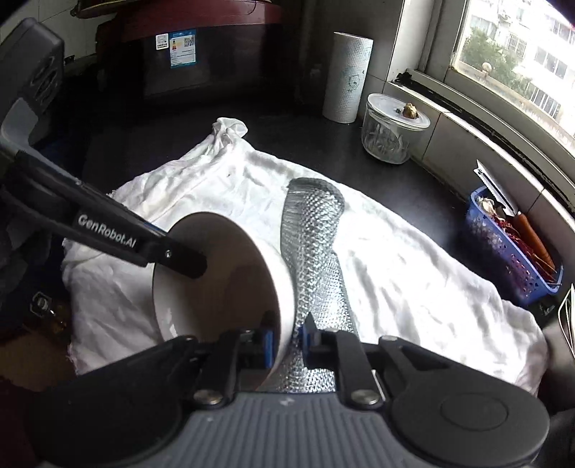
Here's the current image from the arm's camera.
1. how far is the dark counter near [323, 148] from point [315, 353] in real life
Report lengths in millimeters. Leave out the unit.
358
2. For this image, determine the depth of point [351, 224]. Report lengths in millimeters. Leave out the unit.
283
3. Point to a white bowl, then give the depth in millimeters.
[230, 284], 149 millimetres
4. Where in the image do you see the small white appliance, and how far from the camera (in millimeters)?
can't see any small white appliance
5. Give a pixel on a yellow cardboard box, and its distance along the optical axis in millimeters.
yellow cardboard box not found
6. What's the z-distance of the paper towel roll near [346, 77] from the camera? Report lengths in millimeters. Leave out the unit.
388
